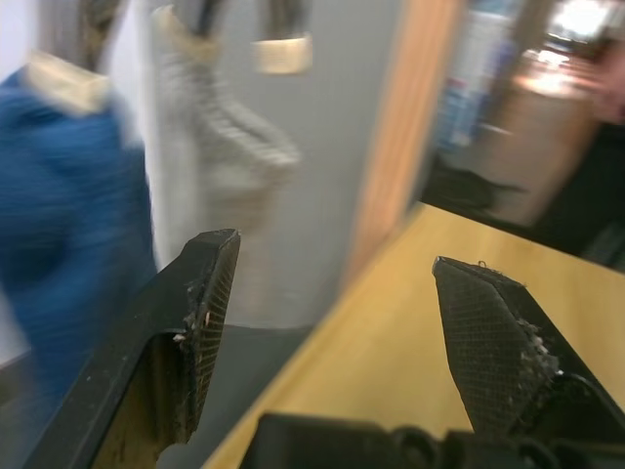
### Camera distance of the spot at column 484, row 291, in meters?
About 0.080 m.

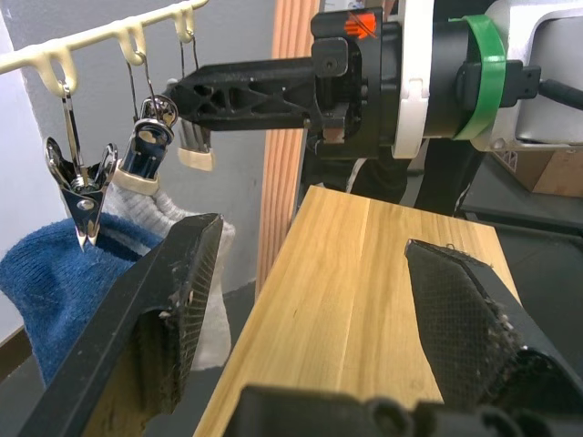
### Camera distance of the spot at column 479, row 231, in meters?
About 0.517 m.

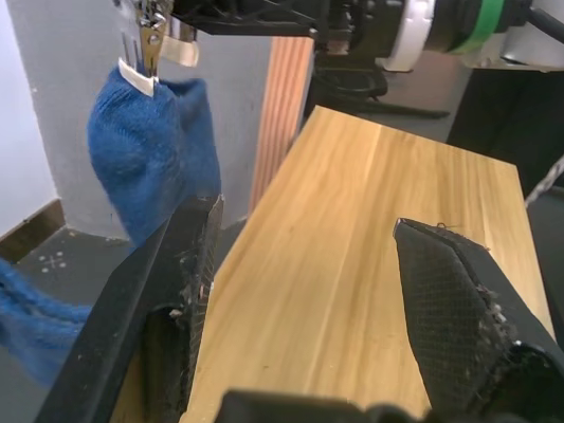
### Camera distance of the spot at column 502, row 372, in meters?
About 0.062 m.

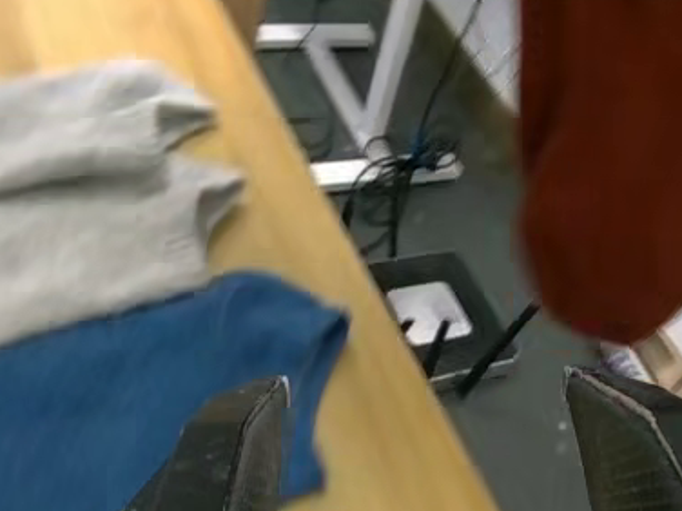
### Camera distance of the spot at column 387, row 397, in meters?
About 0.267 m.

